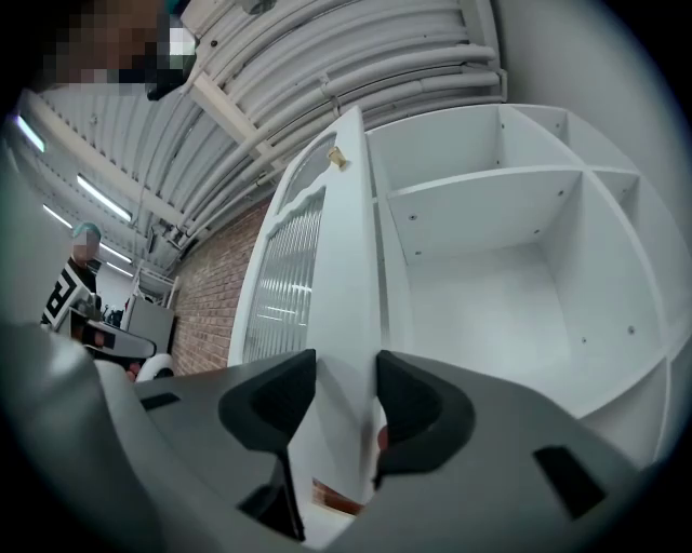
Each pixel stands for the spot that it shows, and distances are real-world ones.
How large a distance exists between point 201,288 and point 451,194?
1.846m

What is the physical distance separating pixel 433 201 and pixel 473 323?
0.276m

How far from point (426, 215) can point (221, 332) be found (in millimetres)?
1156

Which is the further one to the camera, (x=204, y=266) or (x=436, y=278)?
(x=204, y=266)

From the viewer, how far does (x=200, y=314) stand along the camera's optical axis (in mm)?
1050

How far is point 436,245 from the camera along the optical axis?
324 millimetres

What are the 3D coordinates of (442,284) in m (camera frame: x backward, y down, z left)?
(-0.361, 0.026, -0.230)

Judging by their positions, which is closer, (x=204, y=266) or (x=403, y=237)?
(x=403, y=237)

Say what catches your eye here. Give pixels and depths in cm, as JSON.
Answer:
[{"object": "bare white shelves", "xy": [488, 270], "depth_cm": 32.1}]

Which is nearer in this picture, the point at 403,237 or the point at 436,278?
the point at 403,237

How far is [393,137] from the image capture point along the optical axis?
14.70 inches

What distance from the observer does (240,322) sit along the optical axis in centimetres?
24.7

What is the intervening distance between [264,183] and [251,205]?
379mm

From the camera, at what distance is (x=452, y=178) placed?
0.192m

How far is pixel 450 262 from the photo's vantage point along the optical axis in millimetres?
369

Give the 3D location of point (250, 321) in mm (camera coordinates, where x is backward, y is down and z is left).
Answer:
(-238, 78, 158)

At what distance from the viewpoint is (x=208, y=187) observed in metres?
1.089

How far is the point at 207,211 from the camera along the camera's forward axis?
1.341m
